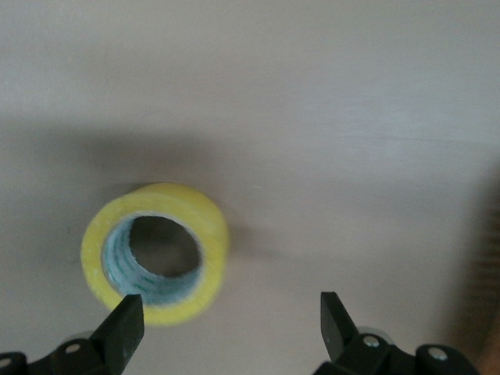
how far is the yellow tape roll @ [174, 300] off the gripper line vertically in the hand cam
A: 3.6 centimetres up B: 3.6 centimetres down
B
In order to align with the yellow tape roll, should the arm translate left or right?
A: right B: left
B
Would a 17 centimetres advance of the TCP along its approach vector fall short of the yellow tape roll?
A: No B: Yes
A
